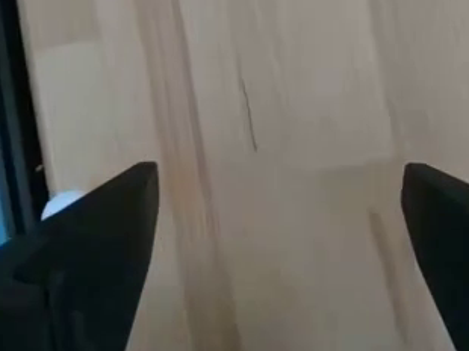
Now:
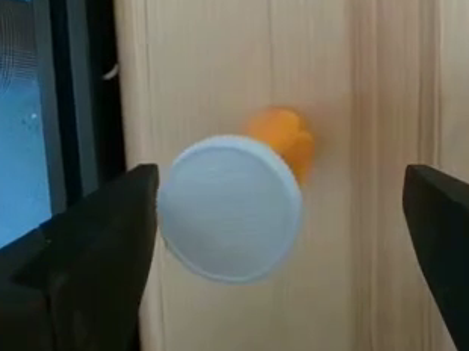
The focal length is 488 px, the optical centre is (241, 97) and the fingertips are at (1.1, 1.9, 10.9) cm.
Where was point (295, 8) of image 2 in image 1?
[129, 123]
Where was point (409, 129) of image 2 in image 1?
[194, 177]
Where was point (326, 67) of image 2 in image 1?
[148, 150]
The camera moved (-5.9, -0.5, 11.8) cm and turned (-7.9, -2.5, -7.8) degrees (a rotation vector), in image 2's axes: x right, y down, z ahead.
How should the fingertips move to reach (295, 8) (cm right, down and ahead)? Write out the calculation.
Same point in image 1: (129, 123)
Lens distortion: small
Without the rotation = (129, 123) rotated by (7.9, 2.5, 7.8) degrees = (153, 42)
Parallax in x = 153 − 295 = -142 px
Pixels from centre = 153 − 241 = -88 px
Depth = (focal length × move right − pixels from centre × move ahead) ÷ parallax = (488 × (-5.9) − (-88) × 11.8) ÷ (-142) = (-2879.2 − (-1038.4)) ÷ (-142) = -1840.8 ÷ (-142) = 13.0 cm
Right of the camera = (x − centre x) × depth ÷ focal length = (295 − 241) × 13.0 ÷ 488 = 1.4 cm
Down from the camera = (y − centre y) × depth ÷ focal length = (8 − 97) × 13.0 ÷ 488 = -2.4 cm
From the fingertips = (right, down, depth) − fingertips = (1.4, -2.4, 13.0) − (1.1, 1.9, 10.9) = (0.3, -4.3, 2.1) cm
Between the fingers? no
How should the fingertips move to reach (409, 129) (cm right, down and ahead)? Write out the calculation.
Same point in image 1: (194, 177)
Lens distortion: small
Without the rotation = (194, 177) rotated by (7.9, 2.5, 7.8) degrees = (210, 104)
Parallax in x = 210 − 409 = -199 px
Pixels from centre = 210 − 241 = -31 px
Depth = (focal length × move right − pixels from centre × move ahead) ÷ parallax = (488 × (-5.9) − (-31) × 11.8) ÷ (-199) = (-2879.2 − (-365.8)) ÷ (-199) = -2513.4 ÷ (-199) = 12.6 cm
Right of the camera = (x − centre x) × depth ÷ focal length = (409 − 241) × 12.6 ÷ 488 = 4.3 cm
Down from the camera = (y − centre y) × depth ÷ focal length = (129 − 97) × 12.6 ÷ 488 = 0.8 cm
From the fingertips = (right, down, depth) − fingertips = (4.3, 0.8, 12.6) − (1.1, 1.9, 10.9) = (3.2, -1.1, 1.7) cm
Between the fingers? no
